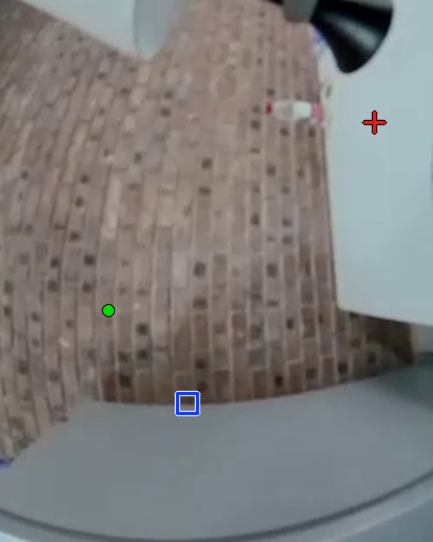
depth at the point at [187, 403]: 85.5 centimeters
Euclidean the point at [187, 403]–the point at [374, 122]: 96.5 centimeters
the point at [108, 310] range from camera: 85.8 centimeters
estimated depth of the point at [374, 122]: 46.6 centimeters
